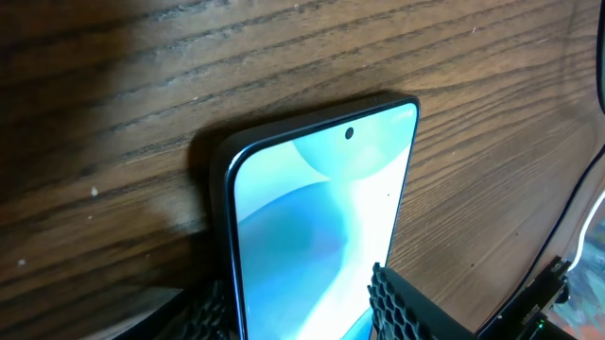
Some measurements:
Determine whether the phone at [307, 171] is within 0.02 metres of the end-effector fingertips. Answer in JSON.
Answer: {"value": false}
